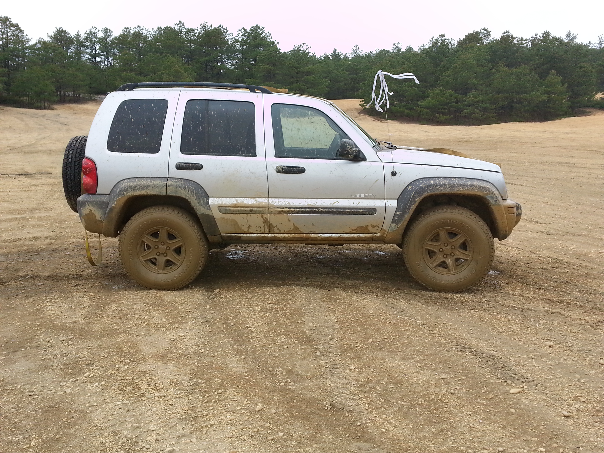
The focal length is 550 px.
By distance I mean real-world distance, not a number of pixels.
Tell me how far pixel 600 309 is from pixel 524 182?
28.5ft

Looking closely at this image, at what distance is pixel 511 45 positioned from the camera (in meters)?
39.2

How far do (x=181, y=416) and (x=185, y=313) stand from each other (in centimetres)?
171

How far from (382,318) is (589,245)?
4.27 meters

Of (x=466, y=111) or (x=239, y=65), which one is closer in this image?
(x=466, y=111)

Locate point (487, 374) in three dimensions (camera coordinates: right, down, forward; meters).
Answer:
(1.32, 1.05, 3.90)

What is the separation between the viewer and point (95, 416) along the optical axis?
132 inches

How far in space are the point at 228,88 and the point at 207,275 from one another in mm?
2070

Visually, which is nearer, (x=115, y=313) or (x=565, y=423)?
(x=565, y=423)

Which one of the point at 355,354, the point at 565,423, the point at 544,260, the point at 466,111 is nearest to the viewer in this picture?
the point at 565,423

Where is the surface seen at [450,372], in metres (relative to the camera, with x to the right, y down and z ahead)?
(1.06, 1.05, 3.93)

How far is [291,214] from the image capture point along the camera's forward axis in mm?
5453

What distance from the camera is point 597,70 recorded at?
41500 mm

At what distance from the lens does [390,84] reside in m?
33.1

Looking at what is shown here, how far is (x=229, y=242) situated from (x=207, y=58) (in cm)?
3952

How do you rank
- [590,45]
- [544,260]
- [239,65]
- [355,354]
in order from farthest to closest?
[590,45], [239,65], [544,260], [355,354]

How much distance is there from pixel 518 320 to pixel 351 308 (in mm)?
1492

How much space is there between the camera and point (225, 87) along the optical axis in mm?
5633

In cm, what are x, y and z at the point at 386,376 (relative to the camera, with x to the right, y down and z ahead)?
(60, 106, 387)

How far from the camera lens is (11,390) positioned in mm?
3662

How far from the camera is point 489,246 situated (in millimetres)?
5461

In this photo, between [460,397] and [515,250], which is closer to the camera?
[460,397]

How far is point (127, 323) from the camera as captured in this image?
4785mm
